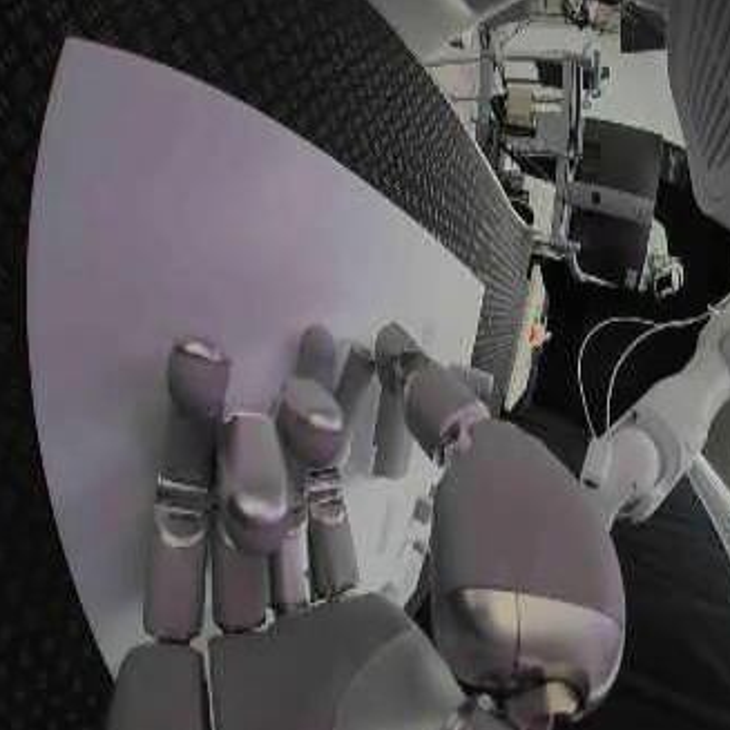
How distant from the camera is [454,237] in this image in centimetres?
25.2

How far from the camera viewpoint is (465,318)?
310mm

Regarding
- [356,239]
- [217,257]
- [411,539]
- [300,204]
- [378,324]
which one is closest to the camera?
[217,257]

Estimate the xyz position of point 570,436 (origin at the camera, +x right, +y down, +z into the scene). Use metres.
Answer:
(1.465, 0.361, 1.823)

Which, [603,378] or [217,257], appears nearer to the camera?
[217,257]

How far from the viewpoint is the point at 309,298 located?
5.11 inches

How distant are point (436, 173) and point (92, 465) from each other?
23.6 cm

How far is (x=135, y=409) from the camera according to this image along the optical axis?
0.253 feet

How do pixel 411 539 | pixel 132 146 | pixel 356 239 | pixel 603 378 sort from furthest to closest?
pixel 603 378 → pixel 411 539 → pixel 356 239 → pixel 132 146

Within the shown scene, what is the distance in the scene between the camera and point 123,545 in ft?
0.249

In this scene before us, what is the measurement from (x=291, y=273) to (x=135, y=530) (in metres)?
0.098

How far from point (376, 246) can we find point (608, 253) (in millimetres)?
1201

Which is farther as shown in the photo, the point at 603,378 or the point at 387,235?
the point at 603,378

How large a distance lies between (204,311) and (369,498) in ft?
0.531

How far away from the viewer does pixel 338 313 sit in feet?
0.480

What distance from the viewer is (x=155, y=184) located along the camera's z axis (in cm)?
7.1

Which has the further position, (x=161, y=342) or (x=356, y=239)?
(x=356, y=239)

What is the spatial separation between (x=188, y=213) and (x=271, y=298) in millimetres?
41

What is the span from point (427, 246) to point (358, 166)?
3.43 inches

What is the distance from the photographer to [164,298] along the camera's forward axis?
80mm

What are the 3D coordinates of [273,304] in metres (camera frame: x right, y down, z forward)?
(-0.036, -0.019, 0.115)

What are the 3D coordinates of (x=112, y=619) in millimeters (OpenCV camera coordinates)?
(-96, 72, 71)

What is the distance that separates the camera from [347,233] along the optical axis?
141 mm
